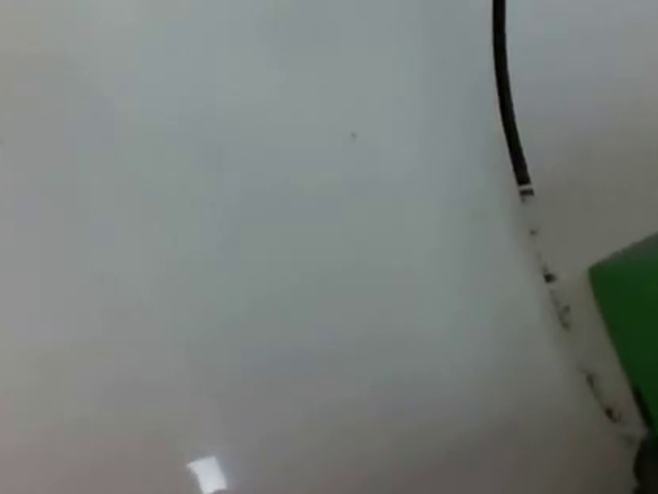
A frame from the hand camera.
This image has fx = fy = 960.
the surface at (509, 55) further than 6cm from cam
yes

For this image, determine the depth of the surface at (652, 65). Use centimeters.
15.2cm

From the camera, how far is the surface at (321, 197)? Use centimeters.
12.6cm

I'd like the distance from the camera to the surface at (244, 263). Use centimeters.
12.0cm

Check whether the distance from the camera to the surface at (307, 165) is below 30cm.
yes

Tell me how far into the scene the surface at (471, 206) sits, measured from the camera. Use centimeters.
13.5cm

